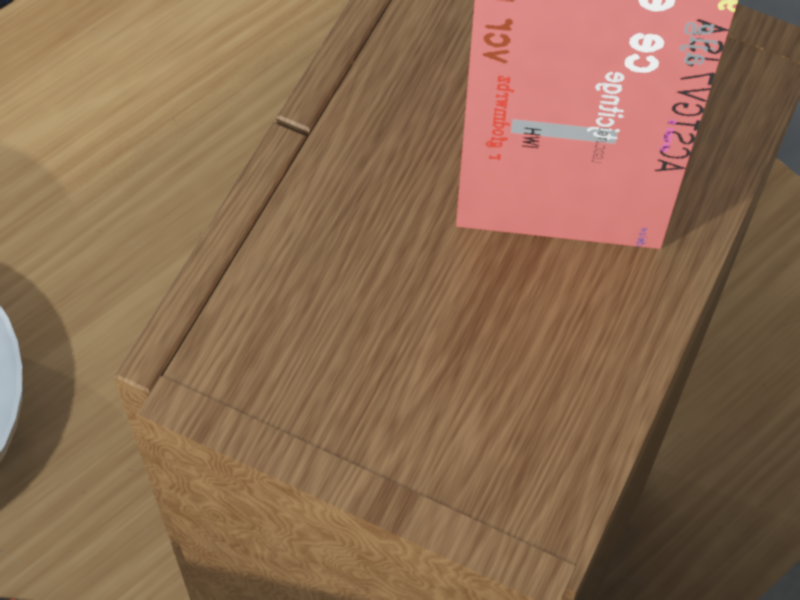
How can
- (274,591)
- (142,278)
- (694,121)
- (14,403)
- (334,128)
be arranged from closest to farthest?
(694,121) < (334,128) < (274,591) < (14,403) < (142,278)

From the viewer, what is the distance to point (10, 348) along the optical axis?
99.5 cm

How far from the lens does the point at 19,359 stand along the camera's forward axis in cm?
97.4

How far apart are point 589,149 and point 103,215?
0.636 m

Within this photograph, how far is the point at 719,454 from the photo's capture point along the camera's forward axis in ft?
3.371

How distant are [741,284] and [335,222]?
0.565m

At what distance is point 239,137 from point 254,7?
0.113 m

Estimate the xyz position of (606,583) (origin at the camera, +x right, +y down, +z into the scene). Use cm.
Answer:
(12.5, 17.2, 98.8)

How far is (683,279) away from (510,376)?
0.238ft

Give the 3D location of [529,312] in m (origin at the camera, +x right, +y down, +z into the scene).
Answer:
(0.045, 0.004, 0.563)

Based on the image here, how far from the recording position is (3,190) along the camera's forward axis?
1.112 meters

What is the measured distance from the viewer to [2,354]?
1.009 metres

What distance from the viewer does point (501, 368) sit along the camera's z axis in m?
0.553

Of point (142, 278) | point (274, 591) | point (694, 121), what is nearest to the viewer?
point (694, 121)

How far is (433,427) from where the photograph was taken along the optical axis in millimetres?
542

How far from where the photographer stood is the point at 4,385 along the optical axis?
3.306 ft

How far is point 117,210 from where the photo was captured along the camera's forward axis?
3.627 feet

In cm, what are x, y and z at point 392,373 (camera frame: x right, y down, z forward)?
(-0.3, 2.5, 55.2)

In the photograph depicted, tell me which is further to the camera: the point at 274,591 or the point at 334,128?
the point at 274,591

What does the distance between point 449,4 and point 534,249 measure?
0.112m

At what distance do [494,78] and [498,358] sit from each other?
0.105 m

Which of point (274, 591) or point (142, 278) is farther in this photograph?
point (142, 278)

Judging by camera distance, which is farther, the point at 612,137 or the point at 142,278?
the point at 142,278
